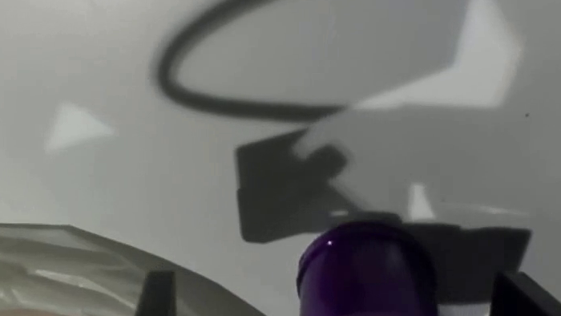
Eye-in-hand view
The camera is 166 millimeters above the tabletop.
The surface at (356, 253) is 15 millimeters above the tabletop.
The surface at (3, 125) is 0 millimeters above the tabletop.
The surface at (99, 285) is 17 millimeters above the tabletop.
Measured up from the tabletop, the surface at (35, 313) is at 27 millimeters.
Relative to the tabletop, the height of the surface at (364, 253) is 15 millimeters.
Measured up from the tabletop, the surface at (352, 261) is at 19 millimeters.
